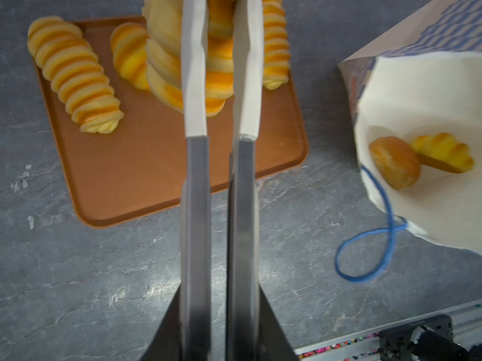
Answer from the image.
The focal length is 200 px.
Input: Which way does the yellow ridged roll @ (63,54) travel if it's shoved outward, away from the photo's middle, right or left?
Output: left
Input: Is a left pan the correct fix for the yellow ridged roll being off-centre?
Output: yes
